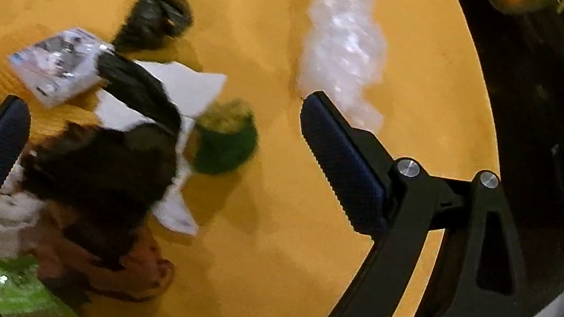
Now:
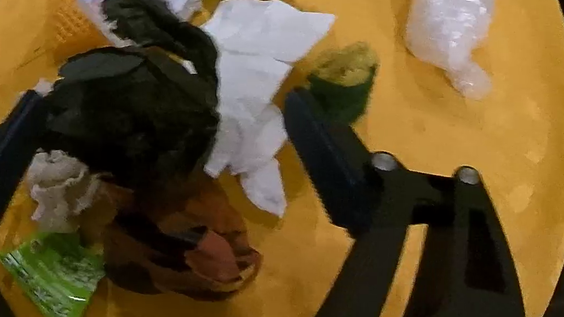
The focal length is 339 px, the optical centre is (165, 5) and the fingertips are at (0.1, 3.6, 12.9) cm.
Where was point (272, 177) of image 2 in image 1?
[180, 206]
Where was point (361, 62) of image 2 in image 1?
[235, 114]
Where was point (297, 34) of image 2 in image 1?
[192, 92]
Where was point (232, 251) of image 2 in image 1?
[154, 260]
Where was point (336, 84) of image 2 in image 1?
[216, 132]
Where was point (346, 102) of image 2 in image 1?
[225, 146]
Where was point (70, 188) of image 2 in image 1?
[23, 228]
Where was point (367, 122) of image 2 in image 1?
[260, 160]
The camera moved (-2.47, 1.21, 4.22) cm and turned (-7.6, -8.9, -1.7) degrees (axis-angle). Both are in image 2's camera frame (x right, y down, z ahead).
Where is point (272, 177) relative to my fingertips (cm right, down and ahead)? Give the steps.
In image 1: (180, 206)
Lens distortion: too large to triangulate
Estimated depth ≈ 15.5 cm
Right of the camera ≈ 5.6 cm
Down from the camera ≈ 9.0 cm
From the fingertips = (right, down, depth) − fingertips = (5.6, 9.0, 15.5) − (0.1, 3.6, 12.9) = (5.5, 5.4, 2.6) cm
If I closed now, would that point be between the fingertips? no
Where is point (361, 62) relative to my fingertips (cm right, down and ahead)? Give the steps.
In image 1: (235, 114)
Lens distortion: too large to triangulate
Estimated depth ≈ 13.7 cm
Right of the camera ≈ 9.1 cm
Down from the camera ≈ 2.6 cm
From the fingertips = (right, down, depth) − fingertips = (9.1, 2.6, 13.7) − (0.1, 3.6, 12.9) = (9.0, -1.0, 0.8) cm
If I closed now, would that point be between the fingertips? no
